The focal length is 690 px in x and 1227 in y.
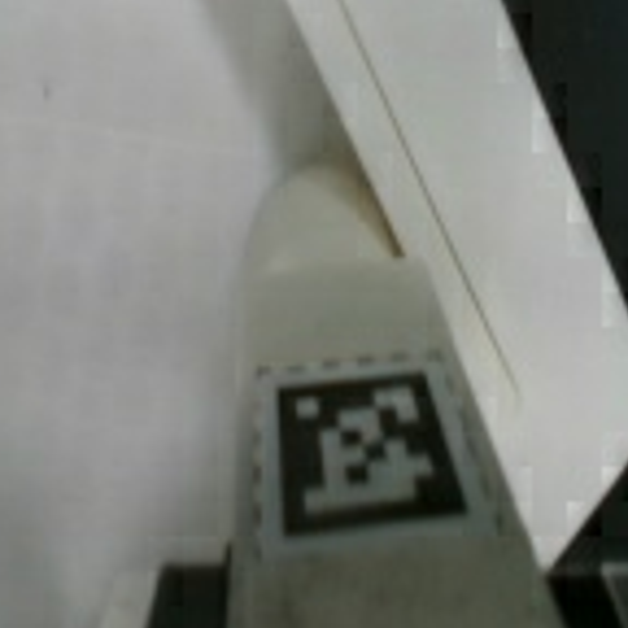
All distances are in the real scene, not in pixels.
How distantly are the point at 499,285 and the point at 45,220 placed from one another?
0.092 metres

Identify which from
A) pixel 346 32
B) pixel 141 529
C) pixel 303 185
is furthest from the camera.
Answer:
pixel 141 529

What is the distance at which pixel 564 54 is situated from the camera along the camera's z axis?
144mm

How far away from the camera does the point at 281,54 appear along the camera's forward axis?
0.140 m

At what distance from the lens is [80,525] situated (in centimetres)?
15.9

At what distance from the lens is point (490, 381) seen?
128mm

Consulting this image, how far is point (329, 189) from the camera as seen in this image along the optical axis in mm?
136

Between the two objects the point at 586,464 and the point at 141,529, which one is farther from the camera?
the point at 141,529

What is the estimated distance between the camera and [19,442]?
0.155 meters

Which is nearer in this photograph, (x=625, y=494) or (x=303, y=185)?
(x=303, y=185)

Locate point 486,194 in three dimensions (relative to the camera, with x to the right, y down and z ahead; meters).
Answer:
(0.031, -0.012, 0.121)

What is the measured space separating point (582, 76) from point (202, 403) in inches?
3.61

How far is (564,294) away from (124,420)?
0.308 feet

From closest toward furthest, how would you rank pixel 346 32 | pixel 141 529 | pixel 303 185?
pixel 346 32, pixel 303 185, pixel 141 529

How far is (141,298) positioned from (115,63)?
0.094 ft

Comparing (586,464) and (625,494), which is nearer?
(586,464)

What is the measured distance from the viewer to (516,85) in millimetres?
117

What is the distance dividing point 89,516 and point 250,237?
53 mm

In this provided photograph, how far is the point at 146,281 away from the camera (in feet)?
0.487

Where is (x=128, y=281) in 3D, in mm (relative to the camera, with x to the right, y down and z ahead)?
(-40, -4, 148)

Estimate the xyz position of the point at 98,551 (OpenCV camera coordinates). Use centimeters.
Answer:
(-4.9, 3.0, 16.1)

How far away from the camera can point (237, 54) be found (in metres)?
0.139

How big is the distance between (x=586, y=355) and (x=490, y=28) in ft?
0.132
